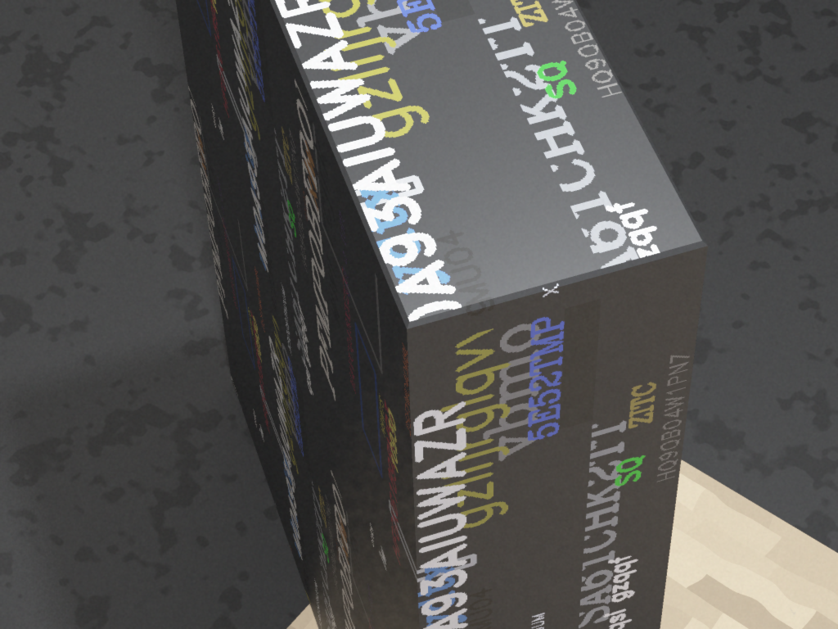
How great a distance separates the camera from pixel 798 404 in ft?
2.31

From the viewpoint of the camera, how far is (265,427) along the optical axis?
0.65 metres

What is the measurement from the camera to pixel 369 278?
404mm

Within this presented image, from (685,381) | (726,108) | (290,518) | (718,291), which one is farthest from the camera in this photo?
(726,108)

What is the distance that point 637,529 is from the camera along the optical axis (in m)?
0.46

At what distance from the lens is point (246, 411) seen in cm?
69.5

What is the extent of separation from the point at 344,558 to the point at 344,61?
170 millimetres

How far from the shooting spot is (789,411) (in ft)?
2.31

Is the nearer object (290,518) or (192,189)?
(290,518)

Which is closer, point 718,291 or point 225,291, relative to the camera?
point 225,291

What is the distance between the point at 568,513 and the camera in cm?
44.5

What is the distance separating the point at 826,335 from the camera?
0.72m

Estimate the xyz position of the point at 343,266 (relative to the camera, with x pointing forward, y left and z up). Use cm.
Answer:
(43.0, 1.4, 0.9)

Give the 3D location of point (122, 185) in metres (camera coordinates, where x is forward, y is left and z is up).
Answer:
(0.768, 0.101, 0.044)

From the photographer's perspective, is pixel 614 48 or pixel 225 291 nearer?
pixel 225 291

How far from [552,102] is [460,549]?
91 mm

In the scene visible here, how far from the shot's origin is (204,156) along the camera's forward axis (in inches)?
24.33

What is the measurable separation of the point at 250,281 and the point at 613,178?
20.5cm

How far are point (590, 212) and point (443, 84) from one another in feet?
0.13

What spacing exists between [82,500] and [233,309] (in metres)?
0.09

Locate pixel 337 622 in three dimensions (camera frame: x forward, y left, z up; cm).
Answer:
(60.6, 2.2, -8.3)

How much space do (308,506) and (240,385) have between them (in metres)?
0.10

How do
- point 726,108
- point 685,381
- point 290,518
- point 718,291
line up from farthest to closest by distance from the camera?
1. point 726,108
2. point 718,291
3. point 290,518
4. point 685,381
